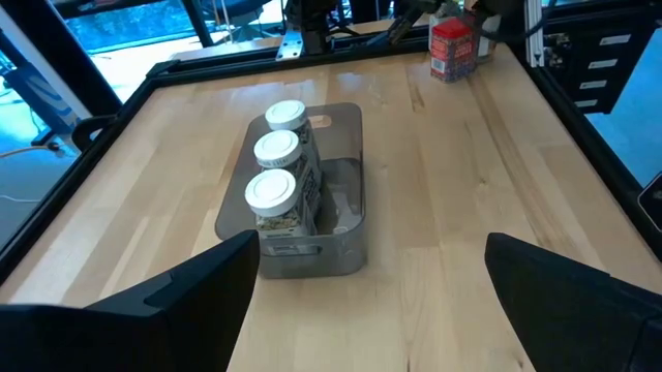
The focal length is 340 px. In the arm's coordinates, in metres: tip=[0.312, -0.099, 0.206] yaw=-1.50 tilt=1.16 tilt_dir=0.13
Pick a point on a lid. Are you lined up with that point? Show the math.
Lid: pixel (270, 194)
Going straight down, the gripper lands: below the picture
Gap right in the picture ≈ -0.078 m
Gap up in the picture ≈ 0.133 m
Picture right, in the arm's axes = (cos(yaw), sin(yaw)) = (cos(-1.50), sin(-1.50)) = (0.071, -0.997)
Picture up, in the arm's axes = (-sin(yaw), cos(yaw)) = (0.997, 0.071)
Move = gap right × picture right + gap up × picture up = -0.078 × (0.071, -0.997) + 0.133 × (0.997, 0.071) = (0.127, 0.087) m
Goal = tip + move = (0.312, -0.099) + (0.127, 0.087) = (0.439, -0.012) m
Length of the move = √(0.127² + 0.087²) = 0.154 m
Lined up (within 0.02 m)? 0.154 ≥ 0.02, so no
